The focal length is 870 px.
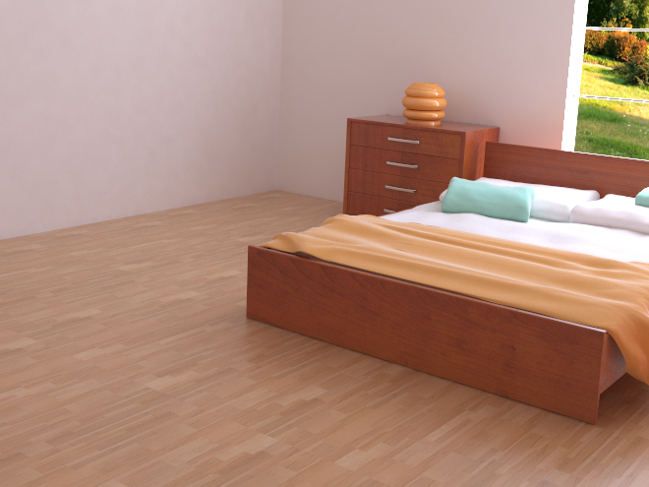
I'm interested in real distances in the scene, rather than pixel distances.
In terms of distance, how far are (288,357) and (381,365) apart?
327 millimetres

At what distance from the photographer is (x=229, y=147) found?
5770mm

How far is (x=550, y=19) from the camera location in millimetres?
4800

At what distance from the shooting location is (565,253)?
3302 millimetres

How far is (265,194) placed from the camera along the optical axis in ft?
19.9

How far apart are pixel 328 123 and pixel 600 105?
227cm

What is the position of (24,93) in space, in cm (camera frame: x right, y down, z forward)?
(-155, -77, 448)

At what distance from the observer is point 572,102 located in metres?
4.91

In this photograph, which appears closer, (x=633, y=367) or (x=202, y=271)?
(x=633, y=367)

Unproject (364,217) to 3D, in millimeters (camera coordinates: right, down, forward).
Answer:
(176, -113, 3844)

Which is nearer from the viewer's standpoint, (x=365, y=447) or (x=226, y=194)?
(x=365, y=447)

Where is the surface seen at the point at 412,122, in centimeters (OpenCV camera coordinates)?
(52, -71, 508)

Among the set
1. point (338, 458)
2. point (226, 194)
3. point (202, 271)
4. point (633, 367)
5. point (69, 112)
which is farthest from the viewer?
point (226, 194)

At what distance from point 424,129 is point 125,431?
2.93 metres

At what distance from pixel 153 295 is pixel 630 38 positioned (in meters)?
4.46

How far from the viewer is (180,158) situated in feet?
17.8

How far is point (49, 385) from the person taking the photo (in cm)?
279

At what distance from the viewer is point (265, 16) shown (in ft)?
19.1

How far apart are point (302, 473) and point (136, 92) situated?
328cm

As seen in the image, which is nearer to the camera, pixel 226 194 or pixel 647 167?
pixel 647 167

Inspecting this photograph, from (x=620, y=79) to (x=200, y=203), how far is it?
3.35 m

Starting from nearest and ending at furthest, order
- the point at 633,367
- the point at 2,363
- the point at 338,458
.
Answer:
the point at 338,458
the point at 633,367
the point at 2,363

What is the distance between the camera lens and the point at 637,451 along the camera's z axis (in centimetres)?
252
